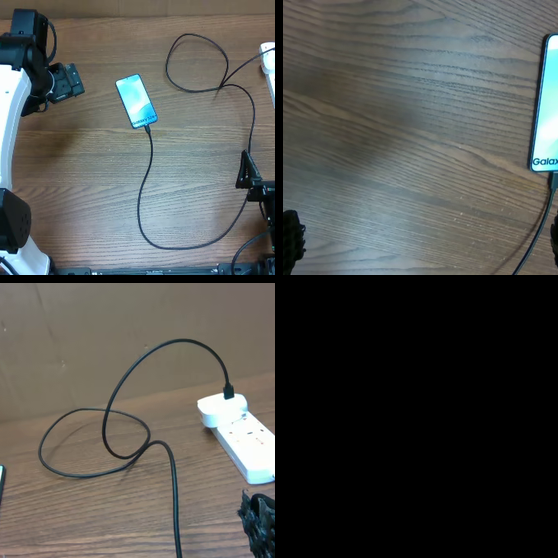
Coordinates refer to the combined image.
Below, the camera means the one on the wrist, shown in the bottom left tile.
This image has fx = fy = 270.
Q: Say whether the socket located at (258, 449) is less than 10cm from the pincer tips. Write 1 for yes and 0 for no.
A: 0
